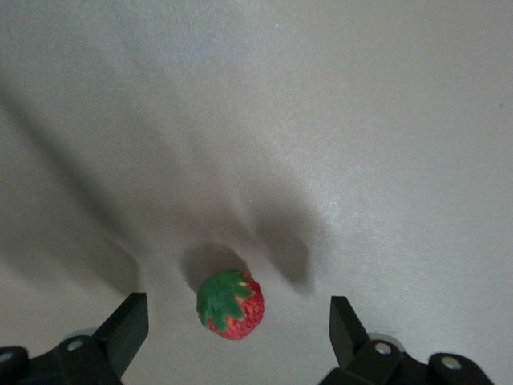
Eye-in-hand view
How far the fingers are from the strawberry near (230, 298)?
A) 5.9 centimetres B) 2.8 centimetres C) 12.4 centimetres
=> B)
